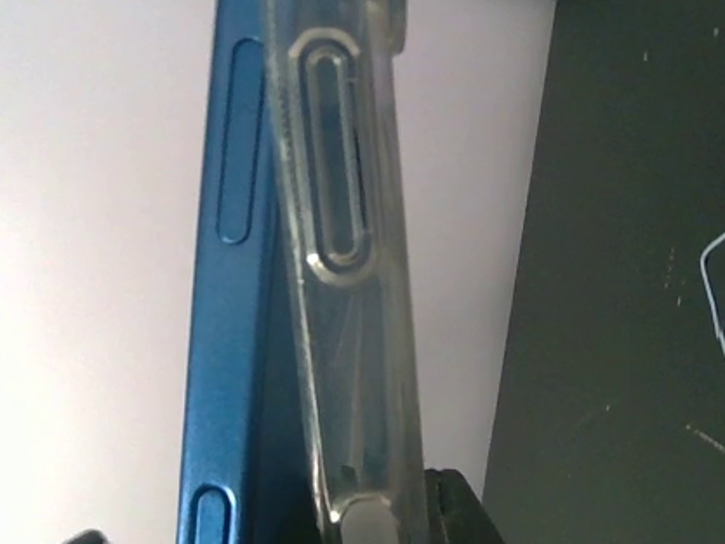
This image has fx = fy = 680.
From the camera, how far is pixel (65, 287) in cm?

That's 71.8cm.

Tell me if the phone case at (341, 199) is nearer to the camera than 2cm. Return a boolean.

False

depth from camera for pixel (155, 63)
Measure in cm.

73.4cm or so.

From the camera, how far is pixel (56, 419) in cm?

About 71.8cm from the camera.

